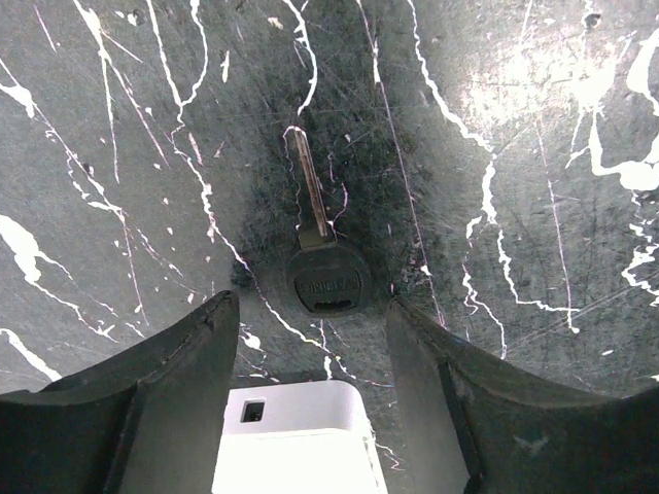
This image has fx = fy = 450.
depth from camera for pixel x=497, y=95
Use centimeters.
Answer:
11.1 cm
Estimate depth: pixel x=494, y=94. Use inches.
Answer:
4.3 in
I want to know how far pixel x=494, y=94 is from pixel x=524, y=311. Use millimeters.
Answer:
75 mm
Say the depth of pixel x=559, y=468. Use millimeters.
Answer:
50 mm
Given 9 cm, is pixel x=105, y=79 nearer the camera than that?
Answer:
no
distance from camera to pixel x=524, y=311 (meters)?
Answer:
0.150 m
